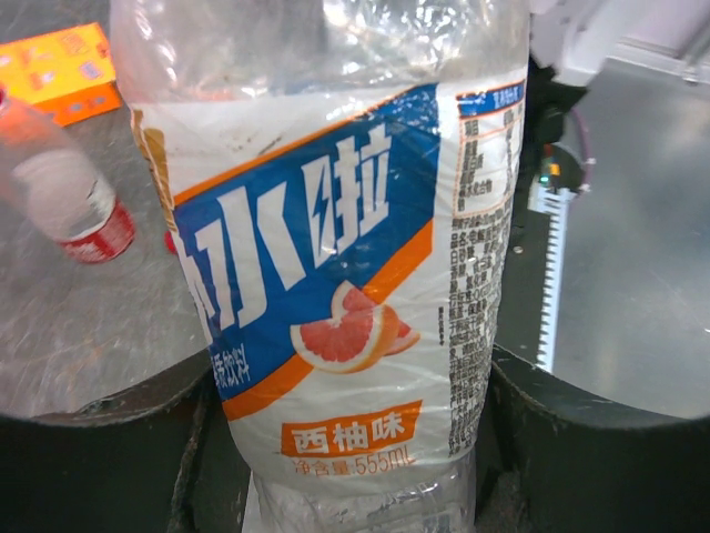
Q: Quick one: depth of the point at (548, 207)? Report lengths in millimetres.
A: 519 millimetres.
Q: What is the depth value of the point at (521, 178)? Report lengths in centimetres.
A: 52.1 centimetres.
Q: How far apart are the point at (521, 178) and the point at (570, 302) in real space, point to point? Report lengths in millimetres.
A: 158 millimetres.
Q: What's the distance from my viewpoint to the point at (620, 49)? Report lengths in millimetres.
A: 658 millimetres.
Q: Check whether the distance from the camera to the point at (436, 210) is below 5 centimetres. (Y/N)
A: N.
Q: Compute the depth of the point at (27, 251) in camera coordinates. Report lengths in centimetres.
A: 44.0 centimetres.
